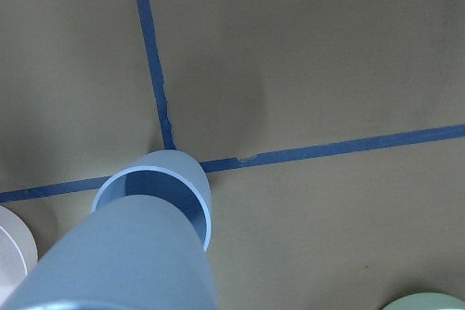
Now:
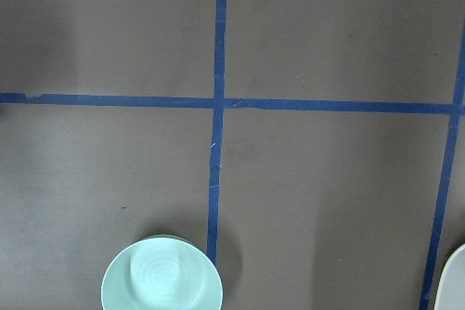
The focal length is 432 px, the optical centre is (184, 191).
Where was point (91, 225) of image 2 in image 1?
[327, 291]
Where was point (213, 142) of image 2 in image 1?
out of view
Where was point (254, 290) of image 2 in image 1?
out of view
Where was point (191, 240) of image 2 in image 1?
[454, 294]
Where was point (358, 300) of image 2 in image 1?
out of view
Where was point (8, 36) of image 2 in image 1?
[210, 96]
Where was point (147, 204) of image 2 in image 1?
[395, 260]
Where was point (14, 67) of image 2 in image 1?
[220, 130]
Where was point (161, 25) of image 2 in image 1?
[403, 44]
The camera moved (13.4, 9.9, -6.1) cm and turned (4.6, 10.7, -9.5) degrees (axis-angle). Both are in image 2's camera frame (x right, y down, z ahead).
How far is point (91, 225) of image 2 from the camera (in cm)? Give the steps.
In image 1: (327, 291)
Lens distortion: small
Corrected for the turn = (327, 291) rotated by (-4.6, -10.7, 9.5) degrees = (224, 339)
Disparity in x = 224 - 91 = 133 px
Pixels from centre = 224 - 184 = 40 px
Depth = (focal length * move right - pixels from centre * move ahead) / disparity = (432 * 13.4 - 40 * (-6.1)) / 133 = (5788.8 - (-244)) / 133 = 6032.8 / 133 = 45.4 cm
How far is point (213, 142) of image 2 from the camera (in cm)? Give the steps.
In image 1: out of view, so can't triangulate
Estimated depth ≈ 43.6 cm
